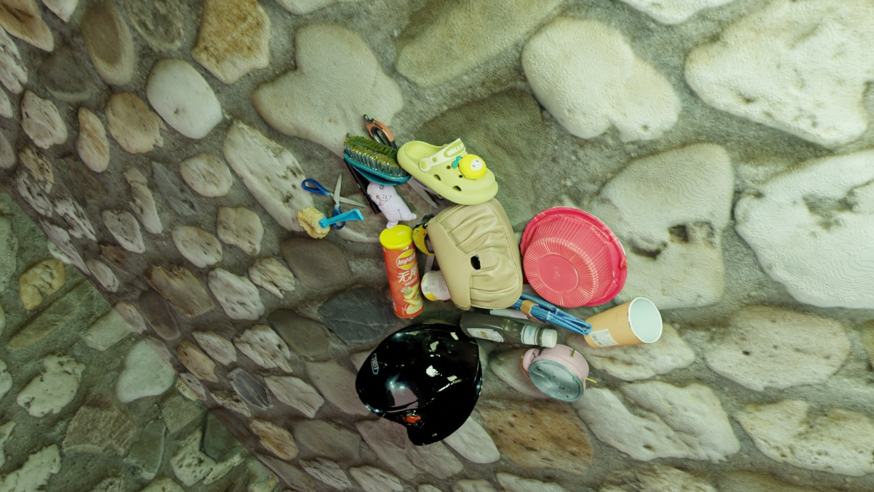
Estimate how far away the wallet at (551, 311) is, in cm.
113.1
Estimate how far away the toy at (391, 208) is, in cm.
123.7
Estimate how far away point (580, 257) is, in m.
1.02
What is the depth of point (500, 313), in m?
1.26
